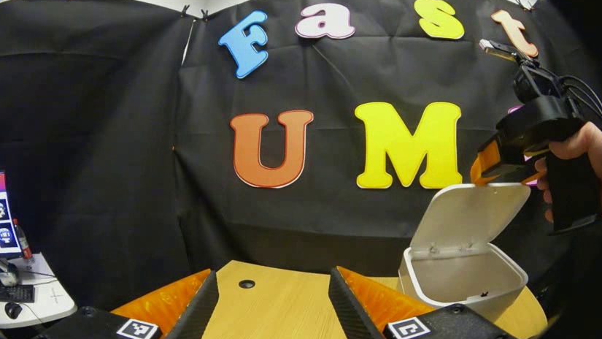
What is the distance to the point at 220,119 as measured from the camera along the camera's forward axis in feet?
2.528

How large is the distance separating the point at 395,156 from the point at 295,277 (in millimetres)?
491

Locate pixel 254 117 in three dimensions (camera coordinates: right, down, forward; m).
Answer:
(-0.152, -0.194, 0.745)

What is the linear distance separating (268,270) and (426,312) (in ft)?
2.192

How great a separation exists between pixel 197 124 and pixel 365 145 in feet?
1.885

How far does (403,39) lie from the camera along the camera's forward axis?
0.605 m

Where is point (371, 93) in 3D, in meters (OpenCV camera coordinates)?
(0.213, -0.256, 0.641)

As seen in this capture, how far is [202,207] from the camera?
2.564 feet

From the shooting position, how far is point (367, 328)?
72 millimetres

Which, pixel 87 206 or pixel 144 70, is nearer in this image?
pixel 87 206

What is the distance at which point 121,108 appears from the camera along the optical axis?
578mm

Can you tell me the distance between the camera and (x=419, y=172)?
59.7 centimetres

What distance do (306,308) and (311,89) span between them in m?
0.705

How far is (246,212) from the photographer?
2.444 feet

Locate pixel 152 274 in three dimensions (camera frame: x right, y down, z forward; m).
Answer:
(-0.514, 0.421, 0.626)

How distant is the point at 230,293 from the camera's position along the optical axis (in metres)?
0.520

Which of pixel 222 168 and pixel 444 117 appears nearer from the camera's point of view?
pixel 444 117

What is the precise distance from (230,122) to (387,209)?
1.949ft

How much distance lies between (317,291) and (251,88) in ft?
2.480

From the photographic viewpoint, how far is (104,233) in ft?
1.651
